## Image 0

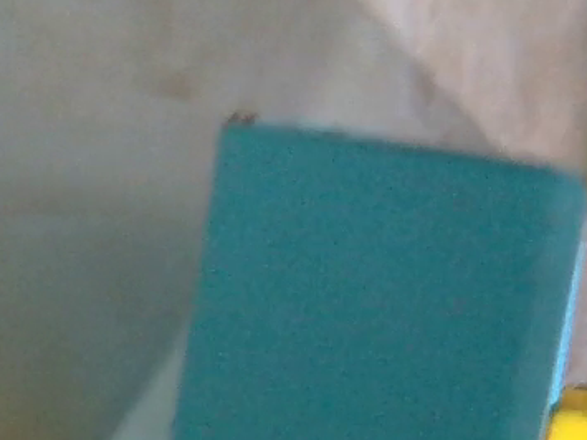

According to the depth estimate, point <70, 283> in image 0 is 9.5 cm from the camera.
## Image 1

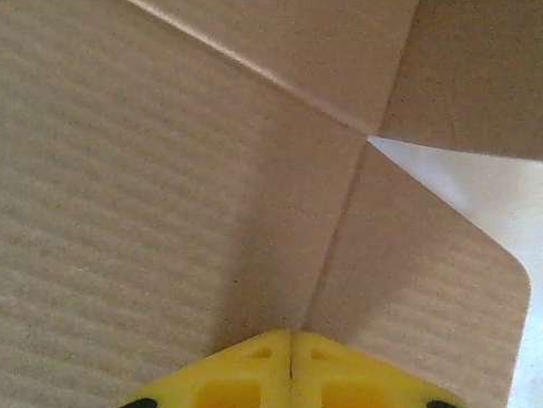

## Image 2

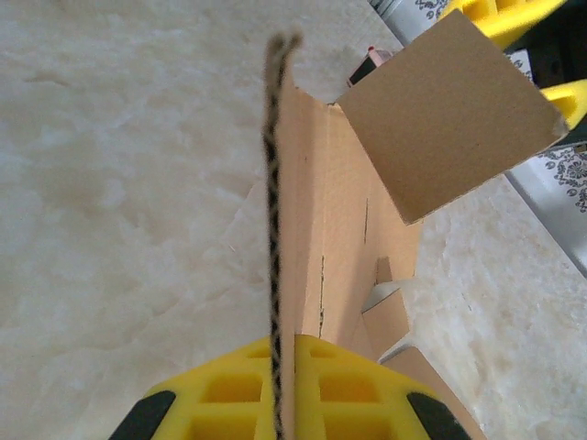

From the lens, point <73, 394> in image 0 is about 9.7 cm away.
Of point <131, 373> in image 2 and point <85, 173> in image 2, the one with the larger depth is point <85, 173> in image 2.
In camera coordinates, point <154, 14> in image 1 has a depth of 9.0 cm.
